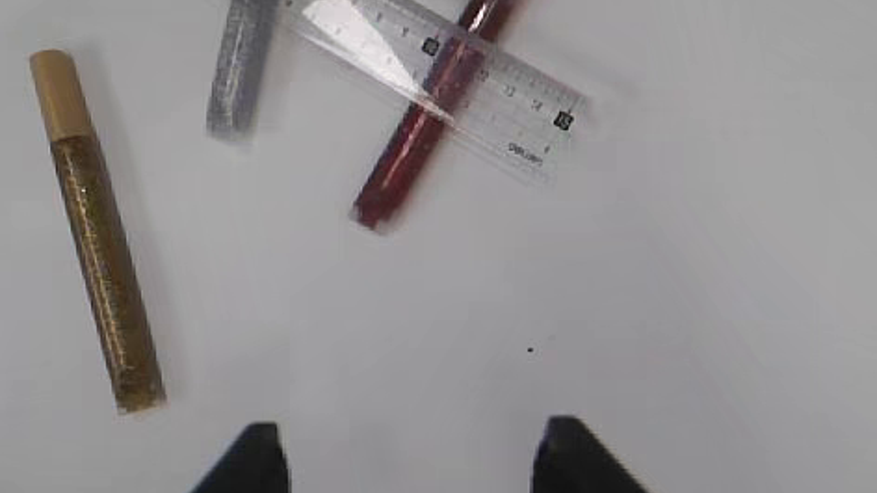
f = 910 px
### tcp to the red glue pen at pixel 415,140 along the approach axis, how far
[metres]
0.191 metres

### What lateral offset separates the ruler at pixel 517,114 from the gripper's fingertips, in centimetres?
4.0 centimetres right

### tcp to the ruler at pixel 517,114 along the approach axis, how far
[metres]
0.187 metres

